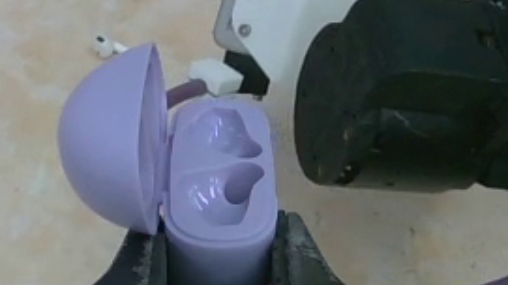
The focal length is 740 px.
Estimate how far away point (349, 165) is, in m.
0.236
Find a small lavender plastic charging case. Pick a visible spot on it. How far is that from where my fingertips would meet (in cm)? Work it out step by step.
Where the fingertips would meet: pixel (227, 232), depth ≈ 14.9 cm
Small lavender plastic charging case: pixel (203, 173), depth ≈ 13.4 cm
Ahead = object depth - fingertip depth = 13.4 - 14.9 = -1.5 cm
Right of the fingertips ≈ -0.5 cm
Down from the fingertips ≈ -1.3 cm
Straight-line distance = √(ahead² + right² + down²) = √((-1.5)² + (-0.5)² + (-1.3)²) = 2.0 cm
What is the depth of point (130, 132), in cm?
12.1
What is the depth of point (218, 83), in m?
0.315
